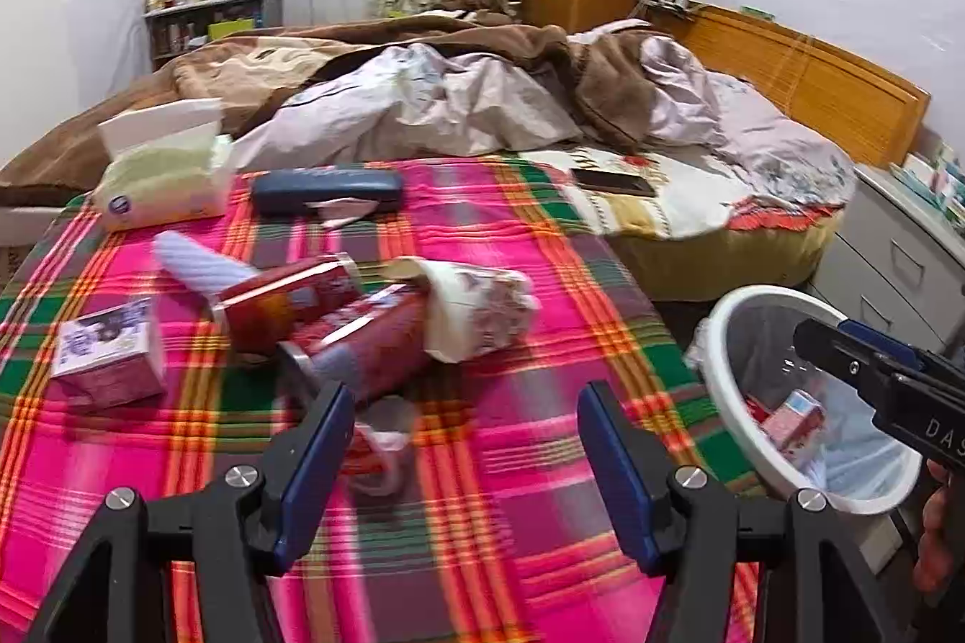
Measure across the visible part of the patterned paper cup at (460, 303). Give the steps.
True span ≈ 5.4 cm
Opposite edges: (453, 363), (465, 264)
Apparent span = √((465 − 453)² + (363 − 264)²) = 100 px
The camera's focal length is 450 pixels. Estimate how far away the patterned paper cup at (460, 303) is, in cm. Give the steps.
Depth = focal length × true span / apparent span = 450 × 5.4 / 100 = 24.3 cm
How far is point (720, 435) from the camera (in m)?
0.230
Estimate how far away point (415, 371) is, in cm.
23.6
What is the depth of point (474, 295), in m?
0.235
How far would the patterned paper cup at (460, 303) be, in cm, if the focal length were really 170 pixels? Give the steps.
Depth = focal length × true span / apparent span = 170 × 5.4 / 100 = 9.2 cm
